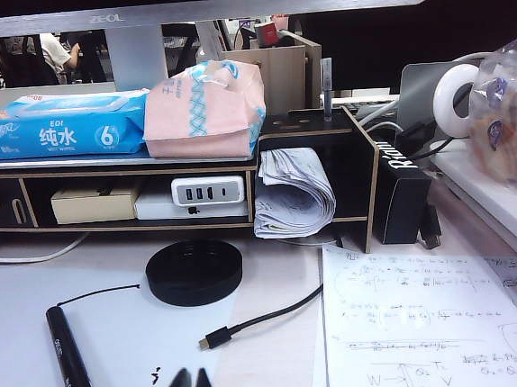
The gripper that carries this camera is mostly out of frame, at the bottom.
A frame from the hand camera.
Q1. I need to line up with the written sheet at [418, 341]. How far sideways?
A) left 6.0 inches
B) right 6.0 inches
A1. B

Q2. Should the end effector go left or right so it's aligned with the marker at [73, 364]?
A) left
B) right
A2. A

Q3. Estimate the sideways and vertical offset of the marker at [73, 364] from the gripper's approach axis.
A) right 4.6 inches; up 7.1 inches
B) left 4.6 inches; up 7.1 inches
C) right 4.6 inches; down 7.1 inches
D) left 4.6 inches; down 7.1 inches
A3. D

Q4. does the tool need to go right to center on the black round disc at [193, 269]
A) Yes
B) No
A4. B

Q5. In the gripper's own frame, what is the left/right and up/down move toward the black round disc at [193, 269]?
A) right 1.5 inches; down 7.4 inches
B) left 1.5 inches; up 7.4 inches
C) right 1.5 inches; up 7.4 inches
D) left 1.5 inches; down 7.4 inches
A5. D

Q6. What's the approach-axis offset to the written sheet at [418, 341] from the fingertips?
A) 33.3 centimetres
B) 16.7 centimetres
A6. B

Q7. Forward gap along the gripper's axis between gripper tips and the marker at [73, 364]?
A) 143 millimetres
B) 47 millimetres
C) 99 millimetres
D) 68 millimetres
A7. A

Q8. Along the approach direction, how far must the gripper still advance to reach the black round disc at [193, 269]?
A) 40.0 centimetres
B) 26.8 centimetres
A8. B

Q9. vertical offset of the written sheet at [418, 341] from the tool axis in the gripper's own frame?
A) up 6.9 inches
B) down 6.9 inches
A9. B

